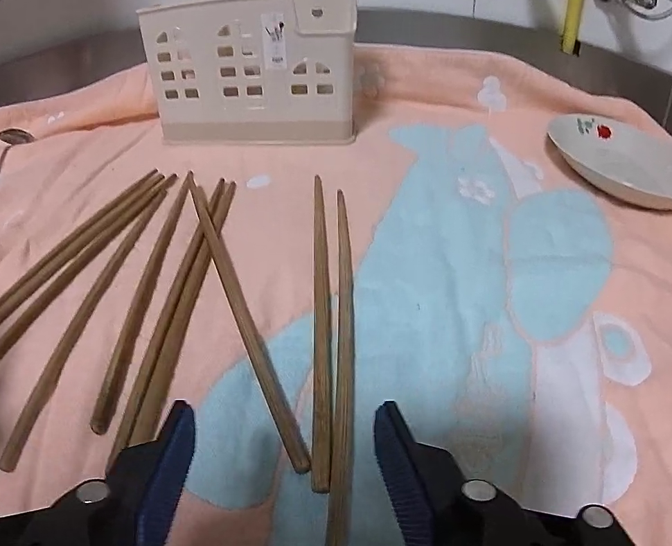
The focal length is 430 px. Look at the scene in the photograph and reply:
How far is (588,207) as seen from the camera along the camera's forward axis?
31.4 centimetres

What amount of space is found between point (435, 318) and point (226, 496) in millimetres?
133

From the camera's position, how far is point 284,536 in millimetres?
133

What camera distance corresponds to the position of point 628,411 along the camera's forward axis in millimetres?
171

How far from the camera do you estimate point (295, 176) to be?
333 millimetres

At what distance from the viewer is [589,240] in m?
0.28

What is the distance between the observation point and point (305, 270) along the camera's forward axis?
0.24 meters

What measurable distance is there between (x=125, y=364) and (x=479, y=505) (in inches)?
6.93

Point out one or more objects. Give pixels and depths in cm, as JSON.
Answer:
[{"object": "small dish", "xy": [625, 172], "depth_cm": 36.5}, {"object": "cream utensil holder", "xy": [253, 68], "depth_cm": 33.4}, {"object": "soft towel", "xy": [457, 262], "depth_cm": 25.3}, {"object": "crossing chopstick", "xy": [244, 317], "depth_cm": 20.9}]

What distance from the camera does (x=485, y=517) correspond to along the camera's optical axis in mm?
67

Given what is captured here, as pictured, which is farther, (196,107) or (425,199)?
(196,107)

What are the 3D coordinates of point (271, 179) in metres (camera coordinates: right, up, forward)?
(-0.050, 0.074, 0.328)

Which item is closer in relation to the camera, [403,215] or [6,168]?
[403,215]

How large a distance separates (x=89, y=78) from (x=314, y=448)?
0.53m

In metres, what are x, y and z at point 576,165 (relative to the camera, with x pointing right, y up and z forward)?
(0.221, 0.100, 0.336)

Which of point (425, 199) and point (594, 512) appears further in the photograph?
point (425, 199)

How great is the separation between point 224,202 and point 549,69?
41.0cm

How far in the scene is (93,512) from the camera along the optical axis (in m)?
0.06
